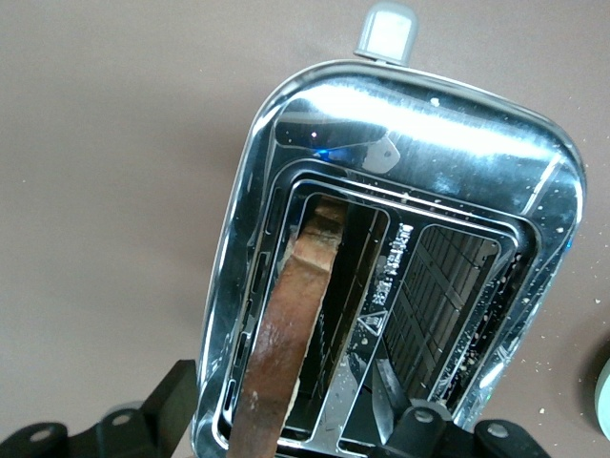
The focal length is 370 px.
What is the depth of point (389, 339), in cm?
26.1
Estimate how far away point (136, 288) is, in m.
0.380
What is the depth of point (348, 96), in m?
0.141
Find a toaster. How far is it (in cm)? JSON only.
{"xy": [458, 185], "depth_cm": 15.0}
